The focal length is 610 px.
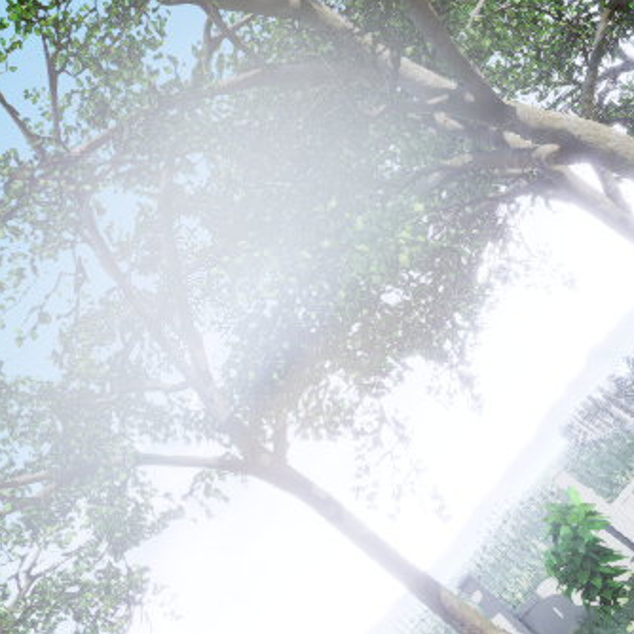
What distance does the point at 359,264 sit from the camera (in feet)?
21.4

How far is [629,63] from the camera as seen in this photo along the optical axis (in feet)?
203

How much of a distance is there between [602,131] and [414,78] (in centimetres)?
338

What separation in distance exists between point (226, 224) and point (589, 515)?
394 inches

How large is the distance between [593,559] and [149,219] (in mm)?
13788

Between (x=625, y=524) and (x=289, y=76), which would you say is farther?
(x=625, y=524)

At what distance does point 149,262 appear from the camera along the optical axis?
18659 mm

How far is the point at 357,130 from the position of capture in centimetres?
1657

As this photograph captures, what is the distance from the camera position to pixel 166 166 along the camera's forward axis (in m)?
14.8

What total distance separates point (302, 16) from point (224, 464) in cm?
883

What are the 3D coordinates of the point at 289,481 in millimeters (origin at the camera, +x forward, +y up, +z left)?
(13093, -3683, 665)

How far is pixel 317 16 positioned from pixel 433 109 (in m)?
2.82

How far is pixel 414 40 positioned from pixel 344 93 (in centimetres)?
424

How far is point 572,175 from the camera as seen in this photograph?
14.5 meters

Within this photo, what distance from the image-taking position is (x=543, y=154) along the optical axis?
10402 mm

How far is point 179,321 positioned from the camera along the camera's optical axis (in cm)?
1546

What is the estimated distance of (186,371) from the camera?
47.1 feet

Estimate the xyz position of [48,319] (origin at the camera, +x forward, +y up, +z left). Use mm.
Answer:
(9377, -85, 4287)

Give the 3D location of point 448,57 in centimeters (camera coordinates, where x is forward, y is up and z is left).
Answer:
(1032, 404, -203)
